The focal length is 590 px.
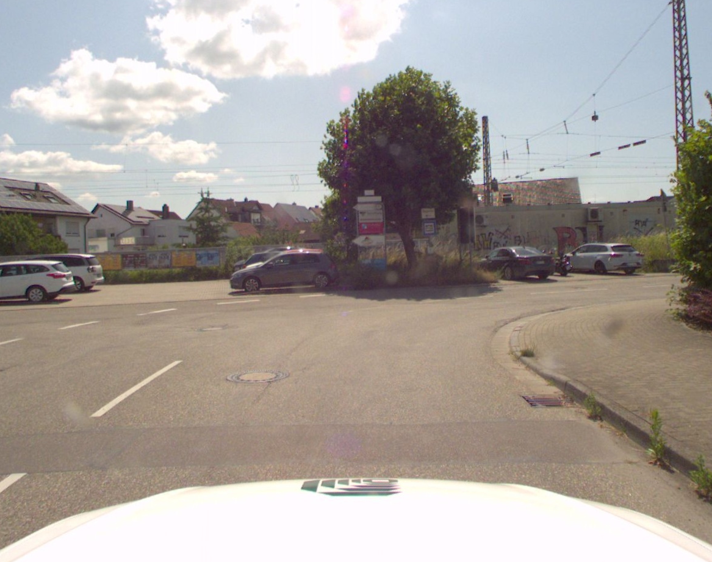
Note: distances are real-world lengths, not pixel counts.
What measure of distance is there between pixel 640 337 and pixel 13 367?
9806 millimetres

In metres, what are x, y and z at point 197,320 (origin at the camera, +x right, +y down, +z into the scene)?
(-4.03, 0.98, 14.84)

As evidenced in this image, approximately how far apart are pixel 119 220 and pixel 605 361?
2918 inches

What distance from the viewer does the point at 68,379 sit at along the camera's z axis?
802 cm

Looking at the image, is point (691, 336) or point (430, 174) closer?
point (691, 336)

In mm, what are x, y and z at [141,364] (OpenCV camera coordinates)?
(-3236, 1223, 8851)

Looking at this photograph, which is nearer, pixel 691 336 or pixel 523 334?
pixel 691 336

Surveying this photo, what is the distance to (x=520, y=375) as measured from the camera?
7.50 meters

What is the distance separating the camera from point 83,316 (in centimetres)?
1739

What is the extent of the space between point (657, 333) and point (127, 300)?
682 inches

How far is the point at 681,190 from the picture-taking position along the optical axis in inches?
427

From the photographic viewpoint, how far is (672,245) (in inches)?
435

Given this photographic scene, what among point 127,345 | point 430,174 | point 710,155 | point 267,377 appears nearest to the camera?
point 267,377

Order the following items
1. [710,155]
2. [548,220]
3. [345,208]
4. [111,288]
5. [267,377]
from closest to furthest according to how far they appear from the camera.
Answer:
[267,377]
[710,155]
[345,208]
[111,288]
[548,220]

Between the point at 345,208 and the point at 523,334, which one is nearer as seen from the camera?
the point at 523,334

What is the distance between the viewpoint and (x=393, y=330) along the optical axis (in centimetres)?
1193

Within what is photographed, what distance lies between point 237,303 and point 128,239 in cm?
5936

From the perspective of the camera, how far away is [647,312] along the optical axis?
12818 millimetres

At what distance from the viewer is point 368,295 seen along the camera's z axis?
2066cm

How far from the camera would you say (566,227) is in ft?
108

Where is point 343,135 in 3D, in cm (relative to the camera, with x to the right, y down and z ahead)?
(-61, -639, 2594)

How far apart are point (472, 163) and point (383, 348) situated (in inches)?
625

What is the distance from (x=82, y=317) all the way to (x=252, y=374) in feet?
37.1
